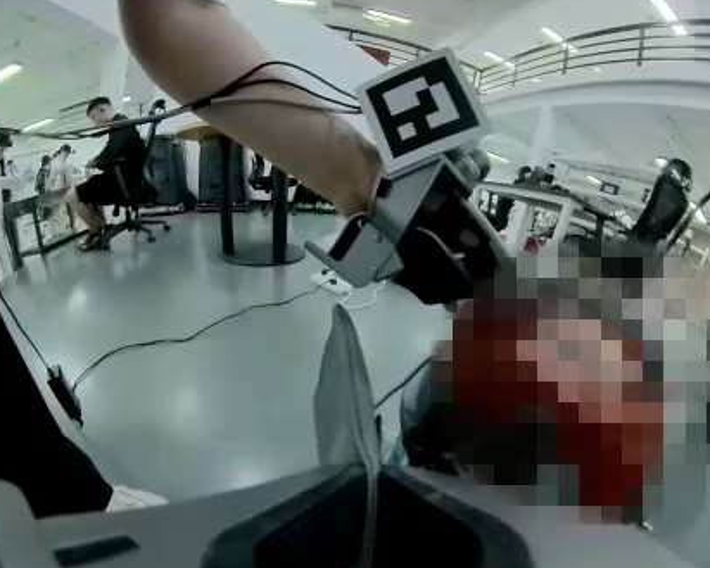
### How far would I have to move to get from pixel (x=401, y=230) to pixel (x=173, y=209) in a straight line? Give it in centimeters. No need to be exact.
389 cm

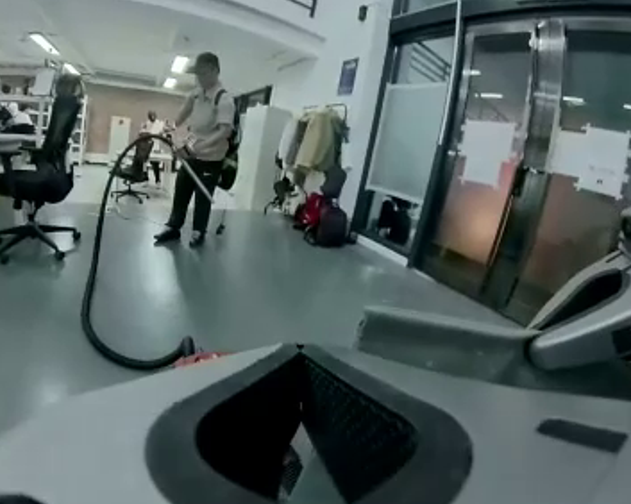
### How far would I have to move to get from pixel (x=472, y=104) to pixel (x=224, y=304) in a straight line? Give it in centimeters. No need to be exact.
265 cm

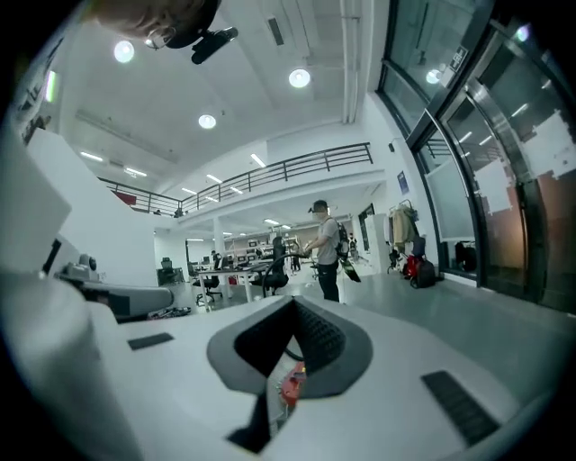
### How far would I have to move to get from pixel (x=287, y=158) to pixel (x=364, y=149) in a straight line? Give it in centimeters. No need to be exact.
243 cm

